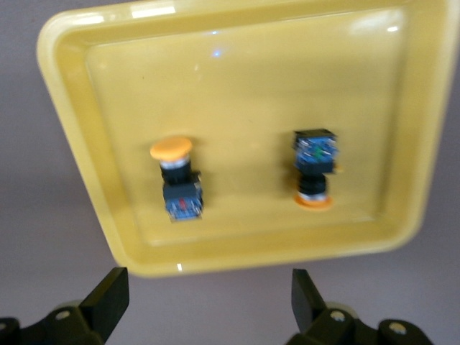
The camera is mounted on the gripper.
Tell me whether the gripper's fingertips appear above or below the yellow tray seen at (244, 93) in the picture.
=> below
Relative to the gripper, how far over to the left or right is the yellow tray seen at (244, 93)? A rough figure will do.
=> right 23 mm
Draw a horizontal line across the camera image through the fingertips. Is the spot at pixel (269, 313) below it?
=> yes
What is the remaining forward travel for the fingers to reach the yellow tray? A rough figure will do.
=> around 114 mm
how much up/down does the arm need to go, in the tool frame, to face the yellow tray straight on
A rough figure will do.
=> up 123 mm
